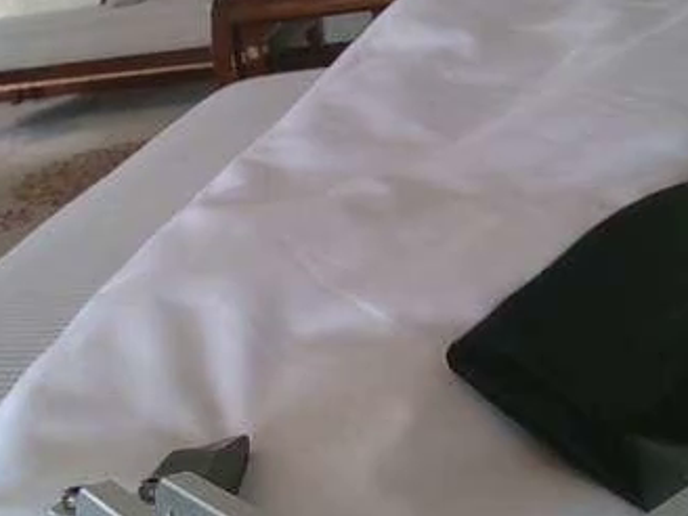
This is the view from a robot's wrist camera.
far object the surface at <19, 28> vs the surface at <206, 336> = surface at <19, 28>
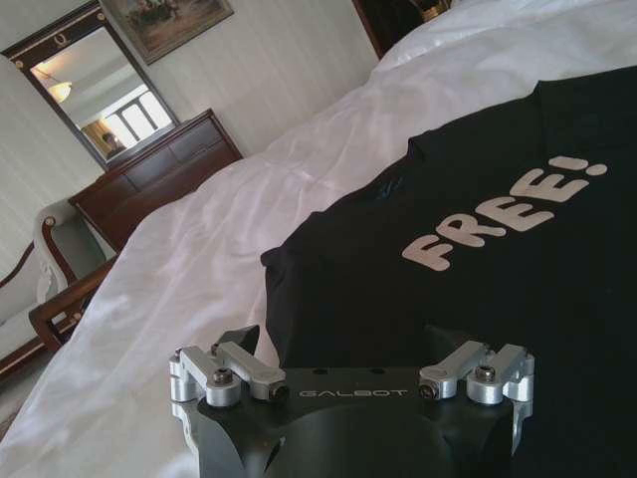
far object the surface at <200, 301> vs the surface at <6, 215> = surface at <6, 215>
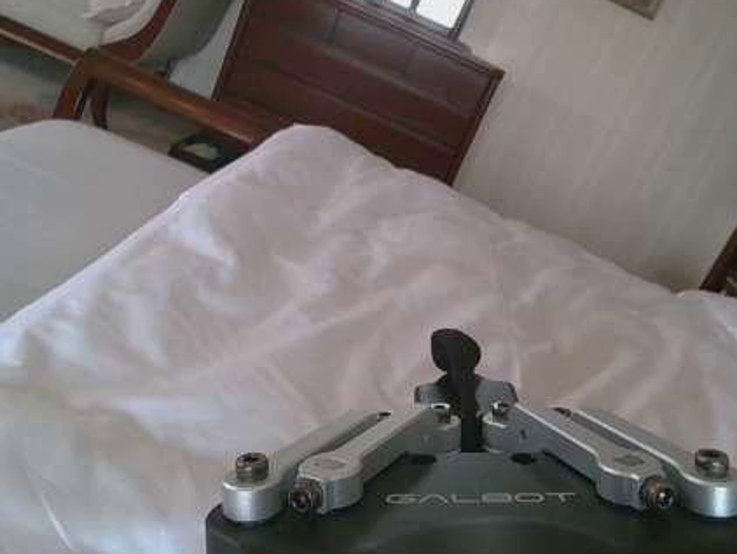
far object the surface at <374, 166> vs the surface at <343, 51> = surface at <343, 51>
